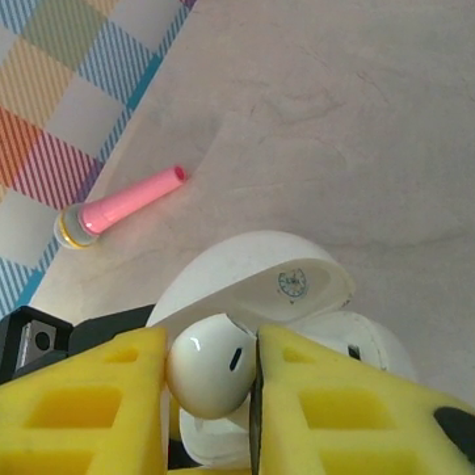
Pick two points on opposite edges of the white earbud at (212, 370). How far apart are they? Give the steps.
Physical size ≈ 1.6 cm
Opposite edges: (212, 315), (212, 419)
Size in pixels = 419 − 315 = 104 px
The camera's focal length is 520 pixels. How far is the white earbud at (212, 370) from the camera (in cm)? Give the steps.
Depth = focal length × physical size ÷ size in pixels = 520 × 1.6 ÷ 104 = 8.0 cm
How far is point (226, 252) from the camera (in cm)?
10.5
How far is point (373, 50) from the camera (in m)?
0.432
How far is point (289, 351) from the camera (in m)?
0.080
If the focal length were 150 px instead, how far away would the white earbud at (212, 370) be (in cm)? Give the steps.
Depth = focal length × physical size ÷ size in pixels = 150 × 1.6 ÷ 104 = 2.3 cm
